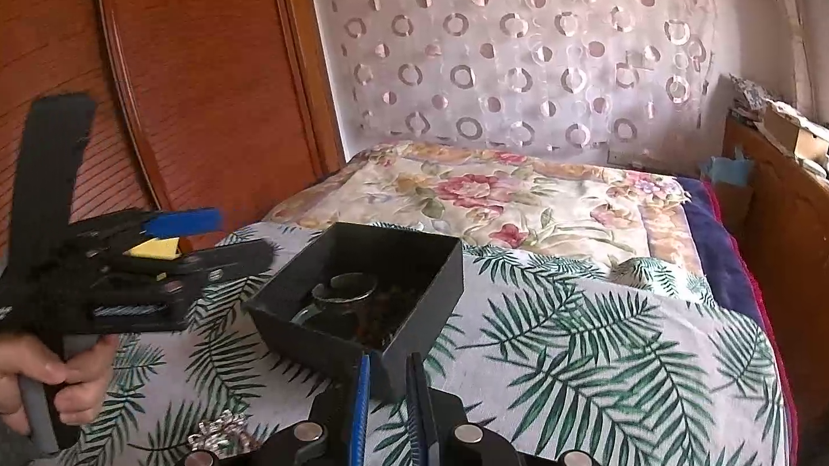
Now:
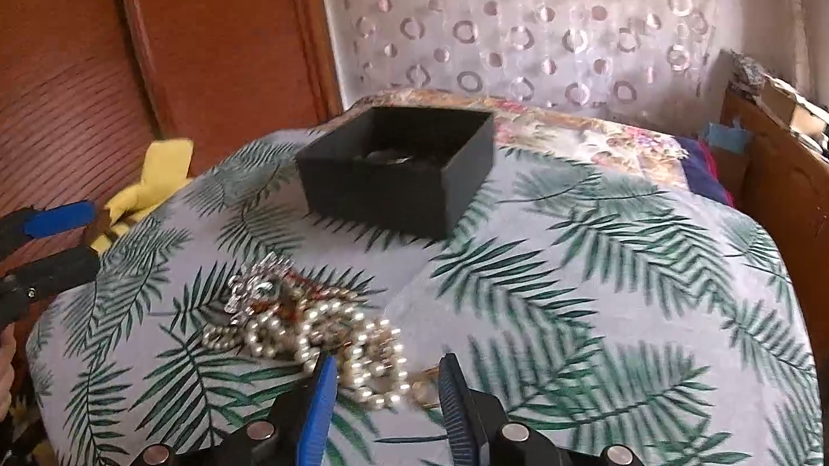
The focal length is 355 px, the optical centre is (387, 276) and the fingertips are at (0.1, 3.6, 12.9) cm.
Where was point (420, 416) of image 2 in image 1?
out of view
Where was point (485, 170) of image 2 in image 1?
[452, 302]
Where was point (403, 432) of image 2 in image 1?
out of view
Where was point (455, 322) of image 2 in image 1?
out of view
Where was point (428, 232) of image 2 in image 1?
[378, 396]
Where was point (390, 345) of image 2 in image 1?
out of view
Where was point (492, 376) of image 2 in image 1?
out of view
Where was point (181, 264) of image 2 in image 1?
[155, 393]
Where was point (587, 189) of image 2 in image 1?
[564, 318]
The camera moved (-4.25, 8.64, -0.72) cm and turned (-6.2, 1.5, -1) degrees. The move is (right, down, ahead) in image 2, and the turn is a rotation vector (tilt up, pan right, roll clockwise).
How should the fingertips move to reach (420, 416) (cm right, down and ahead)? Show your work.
Match in image 1: out of view, so can't triangulate
Depth by eye ≈ 15.7 cm
Right of the camera ≈ 1.5 cm
Down from the camera ≈ 6.5 cm
Offset = (right, down, depth) − fingertips = (1.5, 6.5, 15.7) − (0.1, 3.6, 12.9) = (1.4, 2.9, 2.8) cm
If I closed now, would that point be between the fingertips? no
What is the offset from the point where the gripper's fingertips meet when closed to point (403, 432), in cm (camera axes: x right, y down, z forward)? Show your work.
Match in image 1: out of view, so can't triangulate
Depth by eye ≈ 15.1 cm
Right of the camera ≈ 0.7 cm
Down from the camera ≈ 7.1 cm
Offset = (right, down, depth) − fingertips = (0.7, 7.1, 15.1) − (0.1, 3.6, 12.9) = (0.6, 3.5, 2.2) cm
If I closed now, would that point be between the fingertips? no
